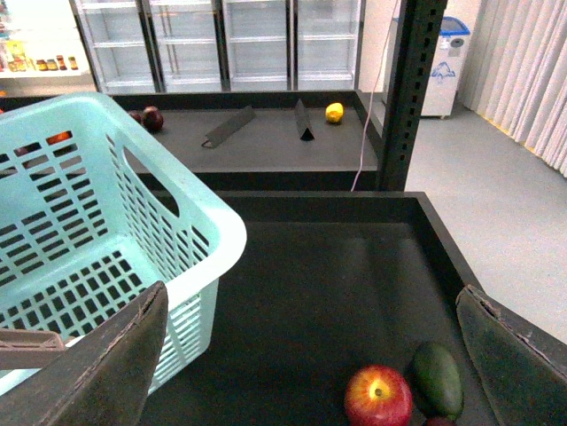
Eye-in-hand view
- depth at the spot at pixel (25, 189): 365 millimetres
- the spot at pixel (120, 116) depth: 348 millimetres
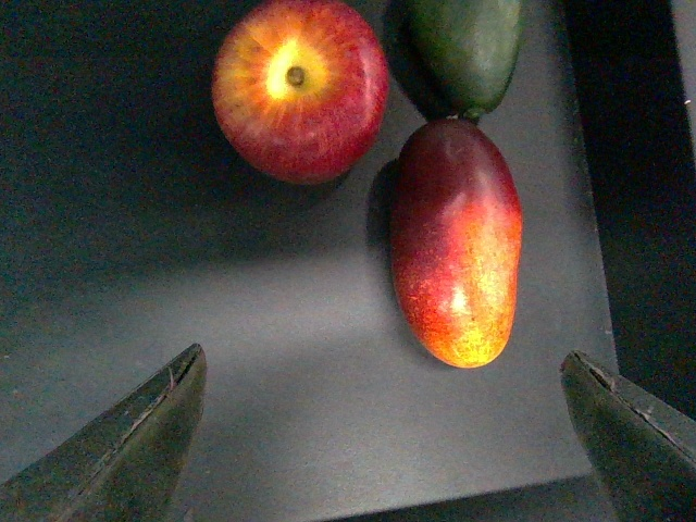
- depth at the spot at pixel (632, 434): 78 millimetres
- the spot at pixel (407, 33) depth: 237 millimetres
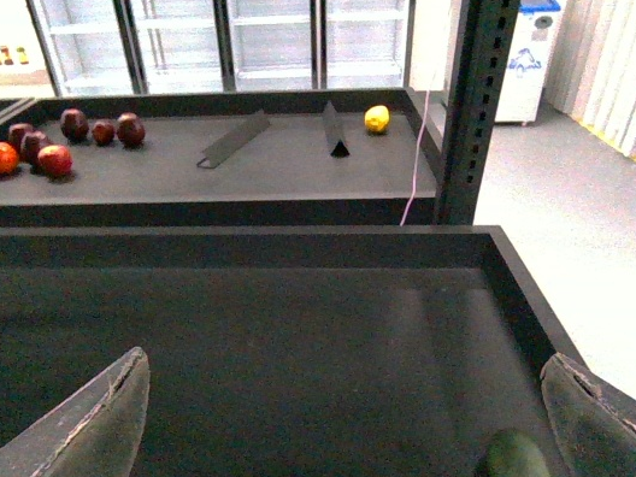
- depth at the spot at pixel (446, 212): 811 millimetres
- the spot at pixel (595, 422) depth: 83 millimetres
